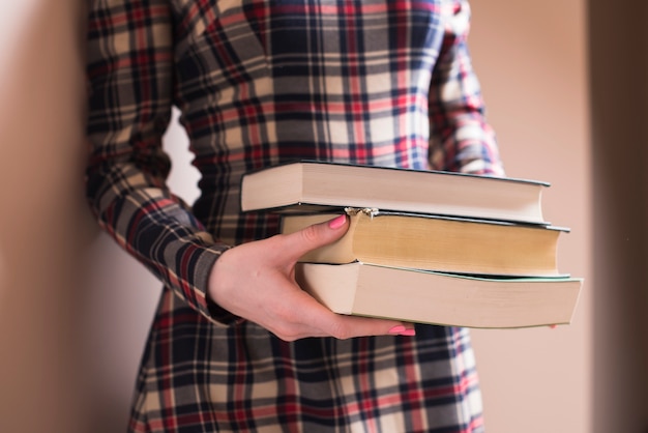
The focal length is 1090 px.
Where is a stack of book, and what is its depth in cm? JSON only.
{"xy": [421, 244], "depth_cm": 77.5}
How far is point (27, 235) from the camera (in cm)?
87.6
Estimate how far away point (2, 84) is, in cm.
83.4
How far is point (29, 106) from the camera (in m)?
0.879
